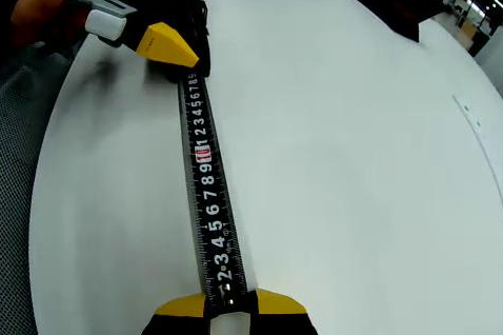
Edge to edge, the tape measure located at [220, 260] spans 0.022 m.
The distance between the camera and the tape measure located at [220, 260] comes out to 0.112 m.
